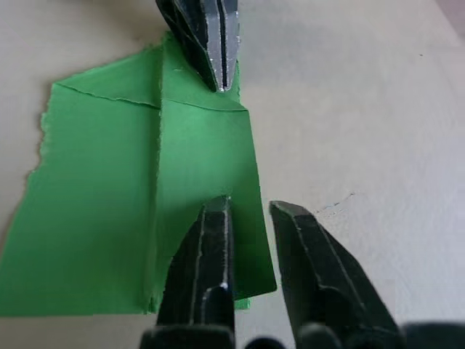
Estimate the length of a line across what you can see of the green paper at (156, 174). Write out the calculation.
Actual span ≈ 8.2 cm
Edge pixels: (25, 195), (254, 160)
Span in the image = √((254 - 25)² + (195 - 160)²) = 232 px
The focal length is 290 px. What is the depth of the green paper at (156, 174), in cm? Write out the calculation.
Depth = focal length × actual span / span in the image = 290 × 8.2 / 232 = 10.2 cm
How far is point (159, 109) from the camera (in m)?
0.116
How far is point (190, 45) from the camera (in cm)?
11.9
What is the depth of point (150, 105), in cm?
11.6
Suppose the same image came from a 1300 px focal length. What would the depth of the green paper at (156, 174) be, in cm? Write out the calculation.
Depth = focal length × actual span / span in the image = 1300 × 8.2 / 232 = 45.9 cm
